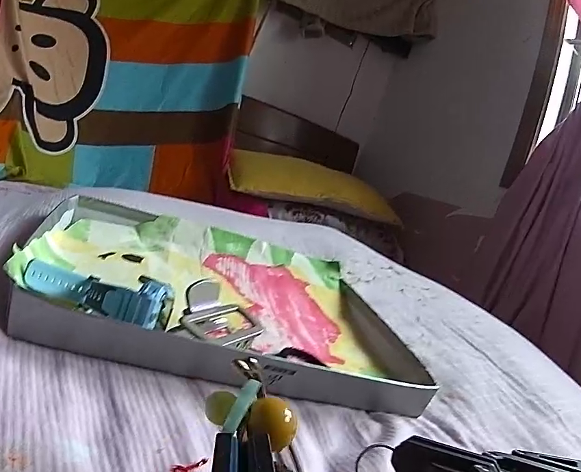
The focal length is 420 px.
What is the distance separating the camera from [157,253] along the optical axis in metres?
0.437

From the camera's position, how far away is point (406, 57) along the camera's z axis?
80.18 inches

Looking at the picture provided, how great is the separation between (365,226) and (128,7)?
128.5 centimetres

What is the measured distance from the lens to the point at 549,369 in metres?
0.540

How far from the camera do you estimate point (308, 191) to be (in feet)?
4.788

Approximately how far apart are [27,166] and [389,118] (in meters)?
1.613

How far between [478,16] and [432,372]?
186.6cm

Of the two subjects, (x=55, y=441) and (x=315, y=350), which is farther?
(x=315, y=350)

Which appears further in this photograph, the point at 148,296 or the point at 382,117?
the point at 382,117

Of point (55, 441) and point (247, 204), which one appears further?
point (247, 204)

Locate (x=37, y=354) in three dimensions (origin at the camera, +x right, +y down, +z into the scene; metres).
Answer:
(-0.150, 0.064, 0.211)

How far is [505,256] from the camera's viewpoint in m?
1.223

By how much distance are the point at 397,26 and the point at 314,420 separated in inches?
82.26

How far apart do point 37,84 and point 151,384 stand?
1389mm

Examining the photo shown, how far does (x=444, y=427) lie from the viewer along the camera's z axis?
1.080 feet

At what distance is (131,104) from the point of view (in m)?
1.470

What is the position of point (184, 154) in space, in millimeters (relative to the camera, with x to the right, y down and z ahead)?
(-382, -315, 1523)

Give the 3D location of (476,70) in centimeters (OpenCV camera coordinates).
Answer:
(79.5, -74.6, 159.3)

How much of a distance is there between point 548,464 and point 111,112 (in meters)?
1.601

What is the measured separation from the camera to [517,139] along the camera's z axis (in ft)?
4.383

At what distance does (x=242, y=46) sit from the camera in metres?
1.592

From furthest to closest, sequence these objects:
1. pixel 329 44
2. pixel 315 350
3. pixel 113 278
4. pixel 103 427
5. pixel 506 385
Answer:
1. pixel 329 44
2. pixel 506 385
3. pixel 315 350
4. pixel 113 278
5. pixel 103 427

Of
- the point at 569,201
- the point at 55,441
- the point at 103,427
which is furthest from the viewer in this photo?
the point at 569,201
